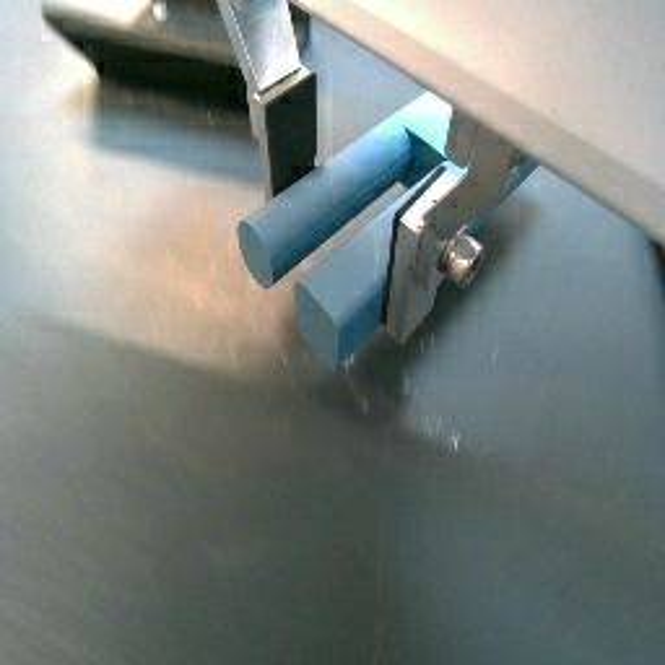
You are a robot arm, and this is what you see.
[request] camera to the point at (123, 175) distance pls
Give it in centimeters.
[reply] That's 21.1 centimeters.
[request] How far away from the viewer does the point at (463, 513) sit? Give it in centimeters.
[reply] That's 9.6 centimeters.
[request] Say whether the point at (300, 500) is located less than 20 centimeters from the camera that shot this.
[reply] Yes.
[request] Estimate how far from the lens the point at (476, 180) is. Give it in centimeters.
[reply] Estimated at 10.2 centimeters.
